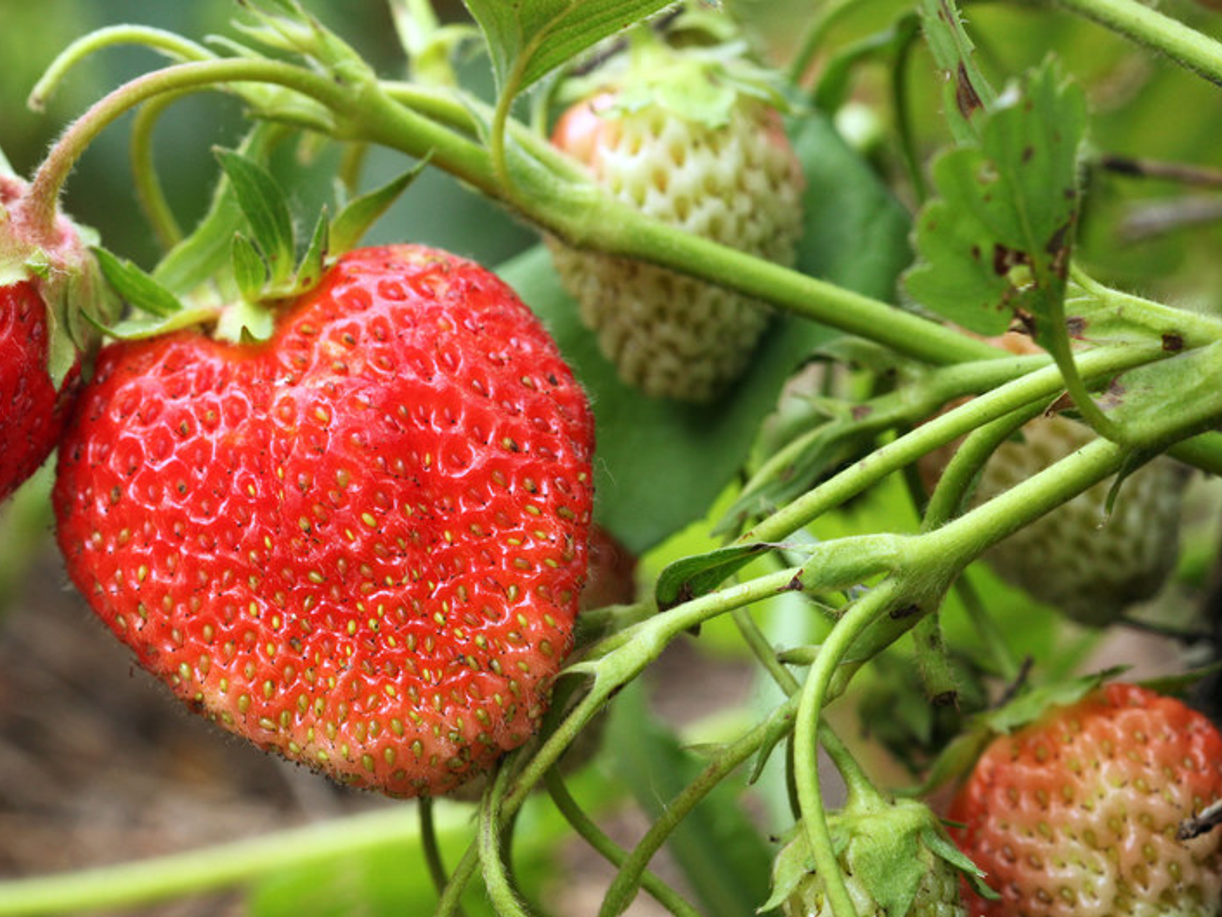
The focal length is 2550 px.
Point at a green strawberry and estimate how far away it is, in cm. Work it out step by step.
Pixel: (692, 184)
Edge pixels: (675, 397), (683, 21)
Apparent span = sqrt((683 - 675)^2 + (397 - 21)^2) = 376 px
True span ≈ 2.6 cm
Distance = focal length * true span / apparent span = 2550 * 2.6 / 376 = 17.6 cm
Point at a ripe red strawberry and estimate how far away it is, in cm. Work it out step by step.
Pixel: (344, 517)
Edge pixels: (59, 460), (585, 571)
Apparent span = sqrt((585 - 59)^2 + (571 - 460)^2) = 538 px
True span ≈ 3.2 cm
Distance = focal length * true span / apparent span = 2550 * 3.2 / 538 = 15.2 cm
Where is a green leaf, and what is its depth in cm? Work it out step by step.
Pixel: (723, 429)
Edge pixels: (600, 522), (879, 181)
Apparent span = sqrt((879 - 600)^2 + (522 - 181)^2) = 441 px
True span ≈ 3.2 cm
Distance = focal length * true span / apparent span = 2550 * 3.2 / 441 = 18.5 cm
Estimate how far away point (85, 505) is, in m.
0.16
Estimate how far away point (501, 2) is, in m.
0.15
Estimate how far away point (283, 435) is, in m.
0.15
